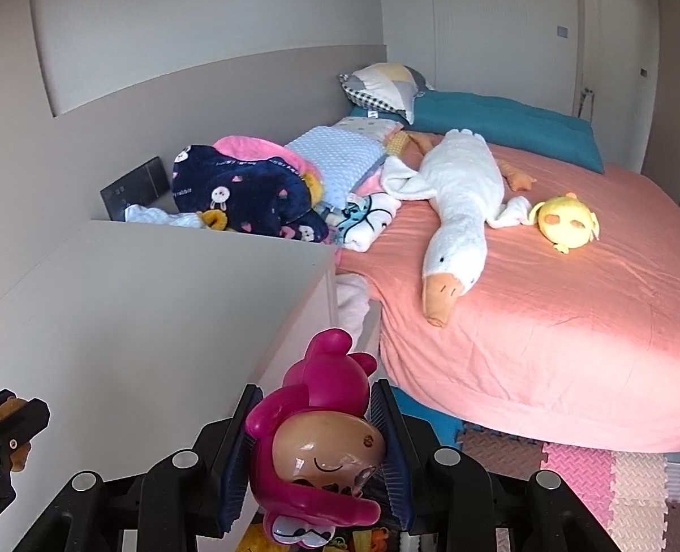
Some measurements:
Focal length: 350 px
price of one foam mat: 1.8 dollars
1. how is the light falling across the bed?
a bright patch on the right side
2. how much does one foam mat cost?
one foam mat costs 1.8 dollars.
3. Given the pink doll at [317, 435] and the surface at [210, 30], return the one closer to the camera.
The pink doll at [317, 435] is closer.
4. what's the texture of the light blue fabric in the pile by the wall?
small raised bumps or dots
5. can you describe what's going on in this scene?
a black gripper is holding a shiny magenta figure with a tan face, next to a pale flat surface. behind it is a bed with a salmon-pink cover, with a big white goose plush, a small yellow plush and a long teal cushion on it. folded blankets and clothes are piled up near the wall.
